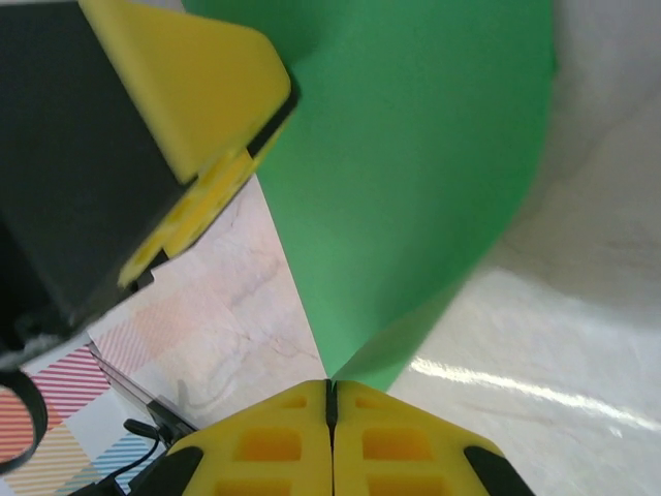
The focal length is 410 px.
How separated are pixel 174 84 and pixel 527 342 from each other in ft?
0.331

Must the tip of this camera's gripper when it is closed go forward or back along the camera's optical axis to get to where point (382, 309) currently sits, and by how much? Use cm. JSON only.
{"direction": "forward", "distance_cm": 4.0}

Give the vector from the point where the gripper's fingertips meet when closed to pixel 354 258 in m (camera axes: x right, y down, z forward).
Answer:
(0.008, -0.032, 0.037)

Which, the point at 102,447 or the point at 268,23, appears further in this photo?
the point at 102,447

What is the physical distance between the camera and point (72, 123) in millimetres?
68

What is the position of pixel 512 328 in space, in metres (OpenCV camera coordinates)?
(0.049, 0.020, 0.105)

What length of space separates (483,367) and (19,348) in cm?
11.5

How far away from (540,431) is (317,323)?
83mm

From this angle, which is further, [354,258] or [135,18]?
[354,258]

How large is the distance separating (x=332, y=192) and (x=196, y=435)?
78 millimetres

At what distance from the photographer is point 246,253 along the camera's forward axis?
0.574ft

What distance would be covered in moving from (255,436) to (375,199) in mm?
69

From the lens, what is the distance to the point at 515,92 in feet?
0.257

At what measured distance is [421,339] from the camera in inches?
5.08

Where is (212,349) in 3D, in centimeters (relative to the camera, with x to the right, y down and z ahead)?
(-7.3, 6.4, 26.0)

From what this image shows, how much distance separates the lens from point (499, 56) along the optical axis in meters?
0.077

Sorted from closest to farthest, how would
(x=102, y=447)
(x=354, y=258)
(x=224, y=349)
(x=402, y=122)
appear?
(x=402, y=122)
(x=354, y=258)
(x=224, y=349)
(x=102, y=447)

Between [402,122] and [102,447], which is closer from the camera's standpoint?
[402,122]

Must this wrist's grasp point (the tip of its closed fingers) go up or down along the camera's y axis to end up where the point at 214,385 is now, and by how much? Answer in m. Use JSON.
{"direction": "down", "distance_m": 0.063}

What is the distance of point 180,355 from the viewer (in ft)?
1.023

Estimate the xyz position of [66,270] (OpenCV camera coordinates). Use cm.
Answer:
(-4.6, 0.4, 7.1)

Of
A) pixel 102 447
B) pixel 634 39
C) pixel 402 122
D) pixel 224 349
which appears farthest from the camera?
pixel 102 447

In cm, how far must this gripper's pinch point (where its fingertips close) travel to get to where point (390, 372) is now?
5.8

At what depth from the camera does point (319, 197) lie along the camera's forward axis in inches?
5.05

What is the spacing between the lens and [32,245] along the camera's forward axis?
0.069 meters

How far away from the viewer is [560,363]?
10.1 cm
